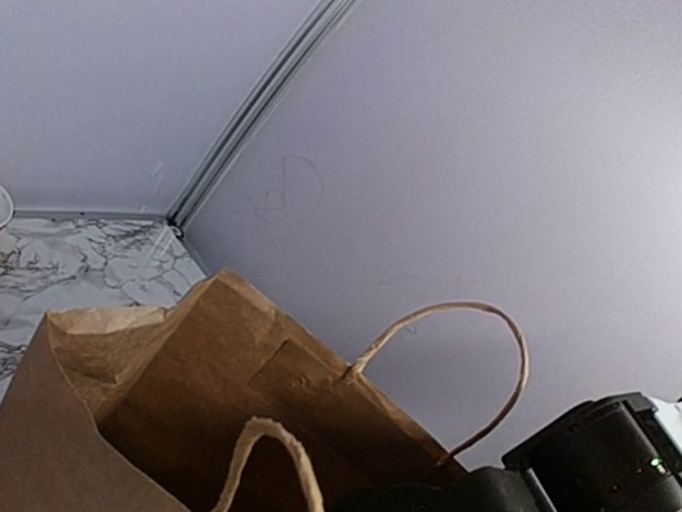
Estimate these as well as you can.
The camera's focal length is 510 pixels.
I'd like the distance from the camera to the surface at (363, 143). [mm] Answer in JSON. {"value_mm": 782}
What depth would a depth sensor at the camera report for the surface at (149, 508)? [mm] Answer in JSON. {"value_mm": 146}
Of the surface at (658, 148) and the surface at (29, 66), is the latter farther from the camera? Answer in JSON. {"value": false}
